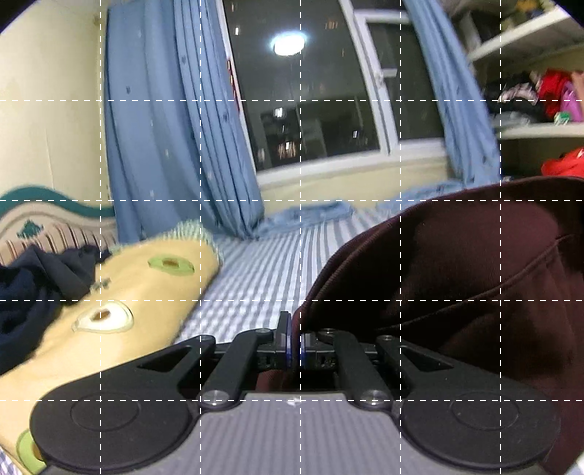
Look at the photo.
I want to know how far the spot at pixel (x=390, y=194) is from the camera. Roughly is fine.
5 feet
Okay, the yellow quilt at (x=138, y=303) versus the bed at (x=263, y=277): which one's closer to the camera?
the yellow quilt
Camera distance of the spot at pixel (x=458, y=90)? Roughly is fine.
3 feet
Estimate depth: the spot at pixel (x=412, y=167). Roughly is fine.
5 feet
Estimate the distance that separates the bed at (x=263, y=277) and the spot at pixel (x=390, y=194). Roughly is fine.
3 feet
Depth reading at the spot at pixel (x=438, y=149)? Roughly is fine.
4 feet
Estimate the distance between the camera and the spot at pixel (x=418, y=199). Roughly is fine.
4 feet
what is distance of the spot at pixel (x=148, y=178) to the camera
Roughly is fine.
4 feet
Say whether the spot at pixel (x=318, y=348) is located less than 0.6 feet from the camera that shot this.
yes
